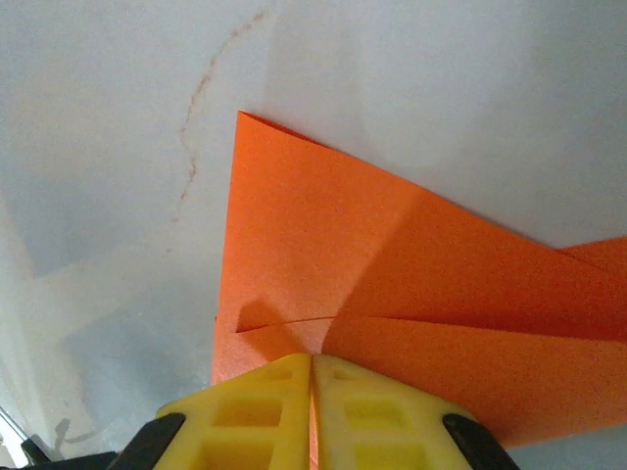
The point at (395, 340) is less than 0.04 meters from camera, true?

no

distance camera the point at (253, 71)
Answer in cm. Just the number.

7

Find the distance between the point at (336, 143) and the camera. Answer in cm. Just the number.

7

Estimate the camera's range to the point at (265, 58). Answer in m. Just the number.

0.07

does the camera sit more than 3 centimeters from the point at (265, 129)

yes

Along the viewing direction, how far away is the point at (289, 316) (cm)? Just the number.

9

